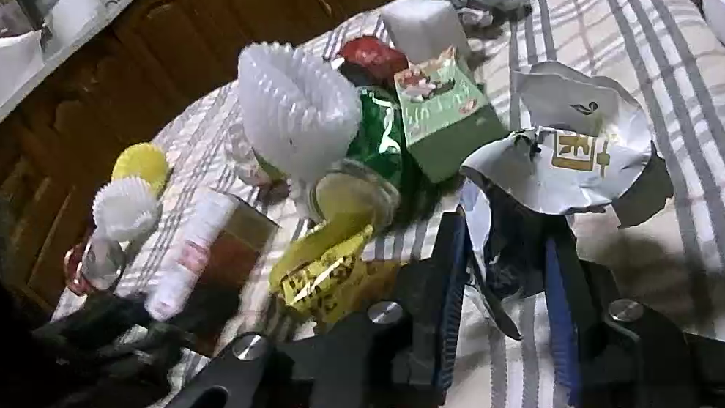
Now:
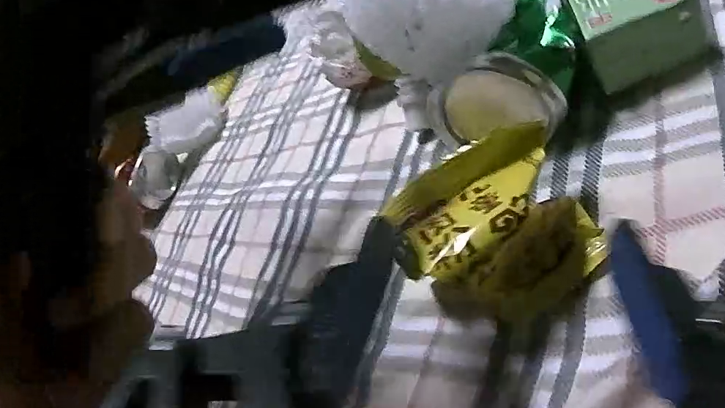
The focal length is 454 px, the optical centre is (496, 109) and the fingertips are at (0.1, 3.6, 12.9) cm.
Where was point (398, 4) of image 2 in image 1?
[275, 128]
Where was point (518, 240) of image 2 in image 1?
[350, 284]
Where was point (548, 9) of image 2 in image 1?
[386, 124]
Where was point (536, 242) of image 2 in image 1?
[372, 288]
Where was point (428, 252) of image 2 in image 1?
[294, 294]
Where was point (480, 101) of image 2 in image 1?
[336, 195]
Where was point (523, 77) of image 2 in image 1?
[364, 177]
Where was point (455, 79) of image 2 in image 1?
[319, 179]
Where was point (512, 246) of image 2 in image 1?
[346, 288]
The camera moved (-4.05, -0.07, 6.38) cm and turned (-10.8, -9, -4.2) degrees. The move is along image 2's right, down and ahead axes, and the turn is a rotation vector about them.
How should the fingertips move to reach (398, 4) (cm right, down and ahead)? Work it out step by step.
In image 1: (275, 128)
Lens distortion: too large to triangulate
Depth by eye ≈ 15.4 cm
Right of the camera ≈ -3.5 cm
Down from the camera ≈ -3.7 cm
From the fingertips = (right, down, depth) - fingertips = (-3.5, -3.7, 15.4) - (0.1, 3.6, 12.9) = (-3.6, -7.3, 2.5) cm
If I closed now, would that point be between the fingertips? no
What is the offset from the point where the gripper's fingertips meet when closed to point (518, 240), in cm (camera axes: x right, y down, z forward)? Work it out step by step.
In image 1: (350, 284)
Lens distortion: too large to triangulate
Depth by eye ≈ 12.2 cm
Right of the camera ≈ 0.6 cm
Down from the camera ≈ 3.7 cm
From the fingertips = (right, down, depth) - fingertips = (0.6, 3.7, 12.2) - (0.1, 3.6, 12.9) = (0.5, 0.1, -0.7) cm
If I closed now, would that point be between the fingertips? yes
